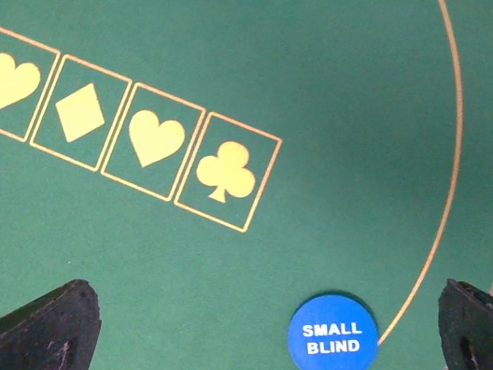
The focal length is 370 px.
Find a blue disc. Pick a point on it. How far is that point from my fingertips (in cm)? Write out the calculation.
Where the fingertips would meet: pixel (269, 303), depth ≈ 9.5 cm
Blue disc: pixel (332, 331), depth ≈ 19.6 cm
Ahead = object depth − fingertip depth = 19.6 − 9.5 = 10.1 cm
Right of the fingertips ≈ 3.6 cm
Down from the fingertips ≈ 5.2 cm
Distance = √(ahead² + right² + down²) = √(10.1² + 3.6² + 5.2²) = 11.9 cm
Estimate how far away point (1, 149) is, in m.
0.208
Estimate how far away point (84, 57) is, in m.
0.206
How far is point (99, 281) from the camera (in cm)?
20.6
